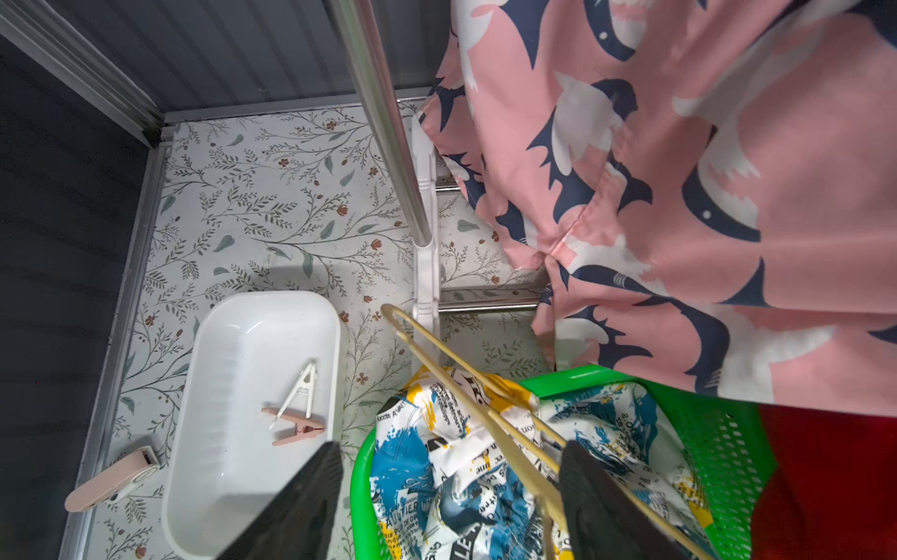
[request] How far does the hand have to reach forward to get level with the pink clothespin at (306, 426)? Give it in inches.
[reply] 7.7 inches.
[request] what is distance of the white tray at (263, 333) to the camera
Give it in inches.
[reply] 16.1 inches.
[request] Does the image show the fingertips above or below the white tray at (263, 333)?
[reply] Below.
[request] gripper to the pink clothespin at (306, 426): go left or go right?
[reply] Left.
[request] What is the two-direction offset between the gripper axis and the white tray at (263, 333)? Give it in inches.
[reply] 9.5 inches to the left / 6.1 inches down.
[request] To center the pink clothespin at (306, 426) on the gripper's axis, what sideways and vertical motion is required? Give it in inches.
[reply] 6.6 inches to the left / 8.9 inches down.
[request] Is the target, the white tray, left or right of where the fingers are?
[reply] Left.
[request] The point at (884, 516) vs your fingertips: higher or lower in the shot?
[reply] Lower.
